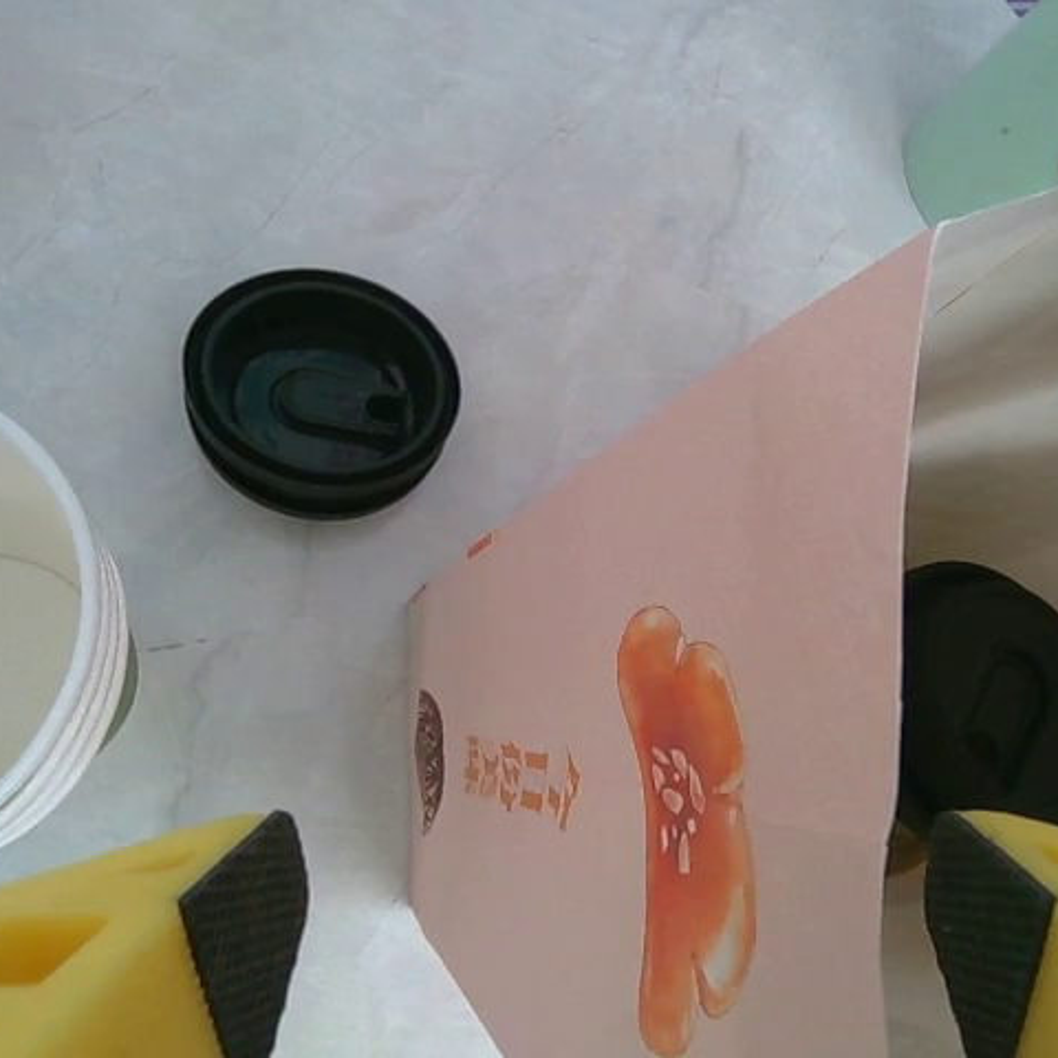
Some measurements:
**Can you tell how far the black lid at (322, 391) is from the camera?
a: 24.5 inches
b: 8.5 inches
c: 17.2 inches
d: 12.1 inches**
d

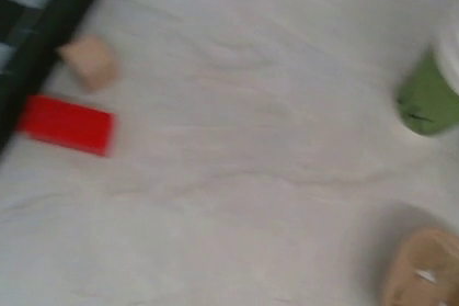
**Can you tell how far the wooden cube is from the camera?
a: 6.6 inches
b: 13.4 inches
c: 27.5 inches**
b

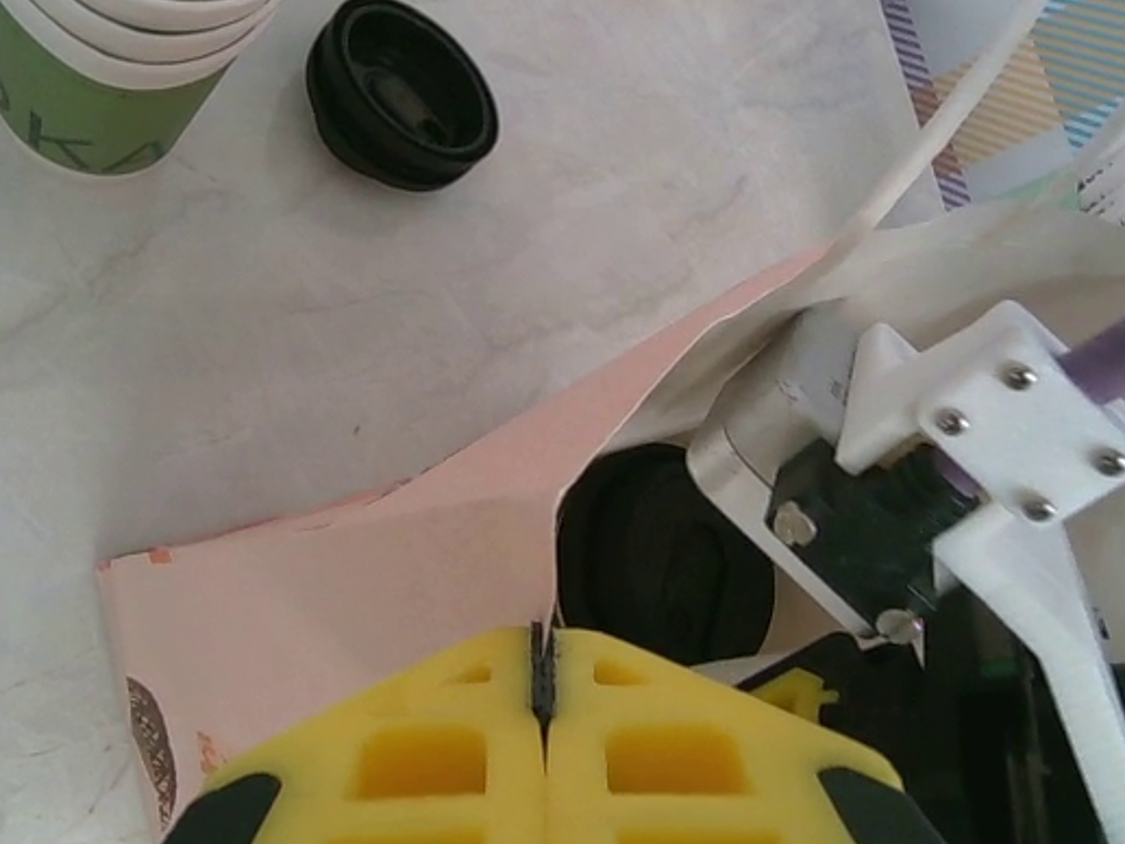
**Can you tell how far the black lid at (399, 96) is from the camera?
a: 5.1 inches
b: 15.6 inches
c: 8.9 inches
d: 2.9 inches**
b

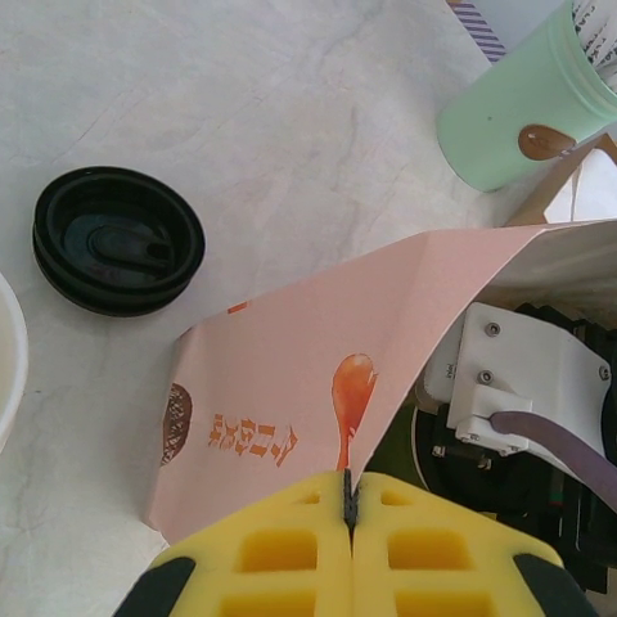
**Can you tell how far the black lid at (118, 243) is from the camera?
a: 7.4 inches
b: 11.6 inches**
b

